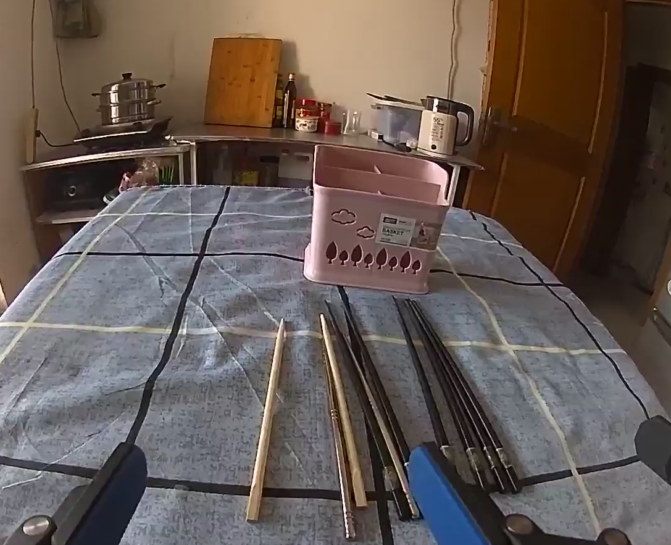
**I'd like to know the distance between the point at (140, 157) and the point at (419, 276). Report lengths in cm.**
Around 120.4 centimeters.

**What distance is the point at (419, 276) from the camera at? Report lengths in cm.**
Roughly 43.5 centimeters from the viewpoint.

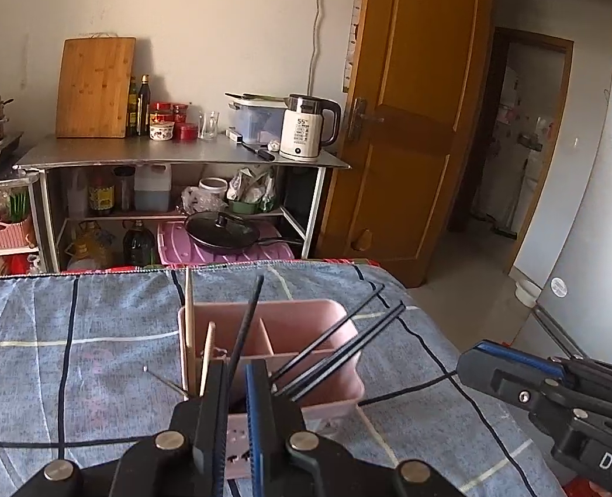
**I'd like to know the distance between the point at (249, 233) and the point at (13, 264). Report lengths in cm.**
Around 102.5 centimeters.

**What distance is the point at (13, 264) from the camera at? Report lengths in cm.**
Roughly 112.9 centimeters from the viewpoint.

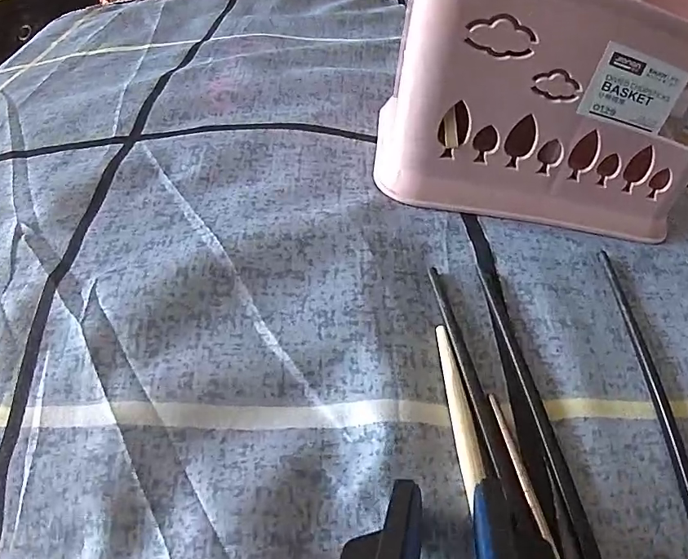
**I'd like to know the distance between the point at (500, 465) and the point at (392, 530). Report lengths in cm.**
Around 5.0 centimeters.

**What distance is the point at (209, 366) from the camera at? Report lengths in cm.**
Roughly 14.6 centimeters from the viewpoint.

